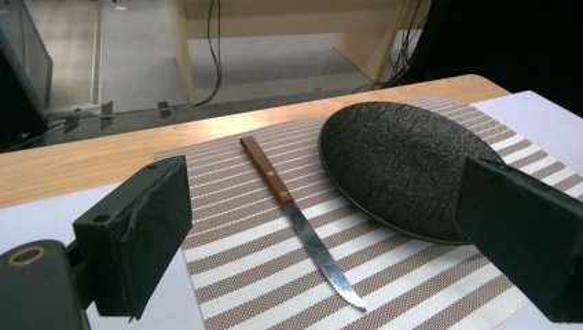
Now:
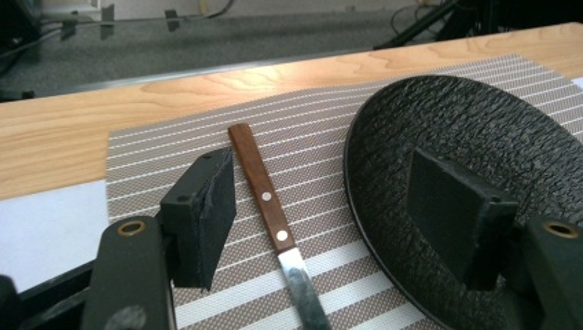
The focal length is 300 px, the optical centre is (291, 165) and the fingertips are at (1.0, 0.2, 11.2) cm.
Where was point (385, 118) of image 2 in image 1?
[343, 127]
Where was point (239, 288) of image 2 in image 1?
[256, 228]
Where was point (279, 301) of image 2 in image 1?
[287, 233]
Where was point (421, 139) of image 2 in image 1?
[370, 138]
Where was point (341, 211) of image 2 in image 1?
[325, 182]
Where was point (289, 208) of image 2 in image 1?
[286, 183]
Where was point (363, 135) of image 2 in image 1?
[330, 135]
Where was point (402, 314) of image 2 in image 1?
[377, 234]
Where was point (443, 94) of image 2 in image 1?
[381, 112]
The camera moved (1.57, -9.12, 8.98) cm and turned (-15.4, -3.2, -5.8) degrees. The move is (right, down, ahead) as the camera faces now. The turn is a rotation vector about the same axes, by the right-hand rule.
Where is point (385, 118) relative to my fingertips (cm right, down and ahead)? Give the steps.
Same point in image 1: (343, 127)
Lens distortion: small
Corrected for the turn = (343, 127) rotated by (15.4, 3.2, 5.8) degrees = (373, 46)
Disparity in y = 46 − 118 = -72 px
Pixels from centre = 46 − 165 = -119 px
Depth = (focal length × move down − pixels from centre × move ahead) ÷ disparity = (300 × (-9.12) − (-119) × 8.98) ÷ (-72) = (-2736 − (-1068.62)) ÷ (-72) = -1667.38 ÷ (-72) = 23.2 cm
Right of the camera = (x − centre x) × depth ÷ focal length = (385 − 291) × 23.2 ÷ 300 = 7.3 cm
Down from the camera = (y − centre y) × depth ÷ focal length = (118 − 165) × 23.2 ÷ 300 = -3.6 cm
From the fingertips = (right, down, depth) − fingertips = (7.3, -3.6, 23.2) − (1.0, 0.2, 11.2) = (6.3, -3.8, 12.0) cm
Is that point where the fingertips would close? no
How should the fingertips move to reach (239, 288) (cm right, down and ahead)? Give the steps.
Same point in image 1: (256, 228)
Lens distortion: small
Corrected for the turn = (256, 228) rotated by (15.4, 3.2, 5.8) degrees = (271, 144)
Disparity in y = 144 − 288 = -144 px
Pixels from centre = 144 − 165 = -21 px
Depth = (focal length × move down − pixels from centre × move ahead) ÷ disparity = (300 × (-9.12) − (-21) × 8.98) ÷ (-144) = (-2736 − (-188.58)) ÷ (-144) = -2547.42 ÷ (-144) = 17.7 cm
Right of the camera = (x − centre x) × depth ÷ focal length = (239 − 291) × 17.7 ÷ 300 = -3.1 cm
Down from the camera = (y − centre y) × depth ÷ focal length = (288 − 165) × 17.7 ÷ 300 = 7.3 cm
From the fingertips = (right, down, depth) − fingertips = (-3.1, 7.3, 17.7) − (1.0, 0.2, 11.2) = (-4.1, 7.1, 6.5) cm
Is that point where the fingertips would close? no
